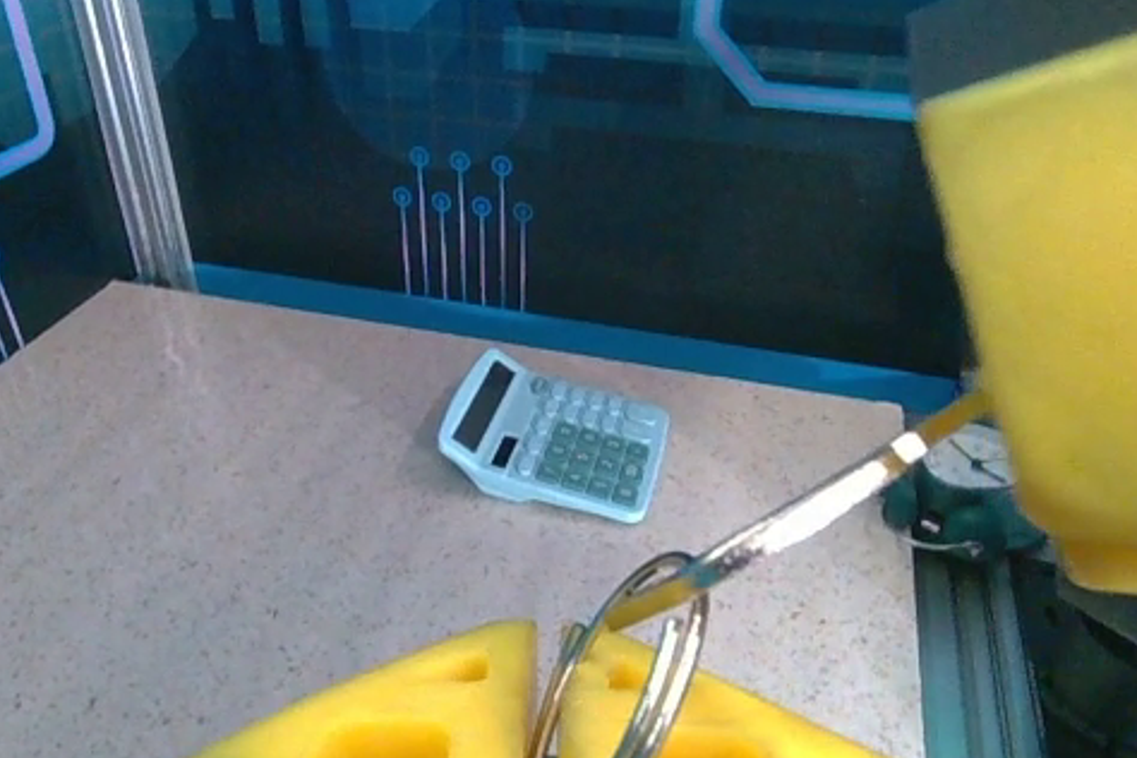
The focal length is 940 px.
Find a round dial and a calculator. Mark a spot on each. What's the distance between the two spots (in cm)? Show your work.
Round dial: pixel (967, 459), depth ≈ 58.3 cm
Calculator: pixel (531, 435), depth ≈ 63.6 cm
Gap across the image ≈ 27.4 cm
Depth gap = 63.6 − 58.3 = 5.3 cm
Straight-line distance = √(gap across the image² + depth gap²) = √(27.4² + 5.3²) = 27.9 cm
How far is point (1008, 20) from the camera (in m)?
0.083
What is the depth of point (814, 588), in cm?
54.9
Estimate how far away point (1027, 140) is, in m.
0.069
